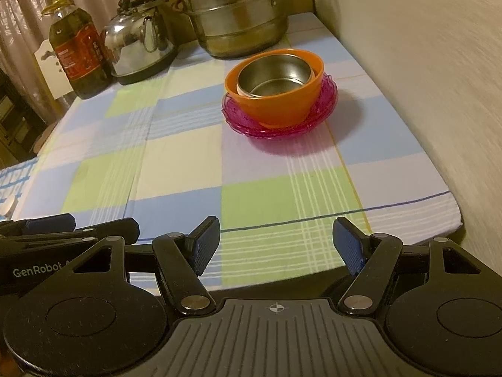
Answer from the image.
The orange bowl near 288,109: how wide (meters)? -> 0.136 meters
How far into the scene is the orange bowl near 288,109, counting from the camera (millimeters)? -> Somewhere near 379 millimeters.
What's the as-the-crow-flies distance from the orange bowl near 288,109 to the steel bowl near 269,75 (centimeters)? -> 10.4 centimeters
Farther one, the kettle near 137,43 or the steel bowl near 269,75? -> It would be the kettle.
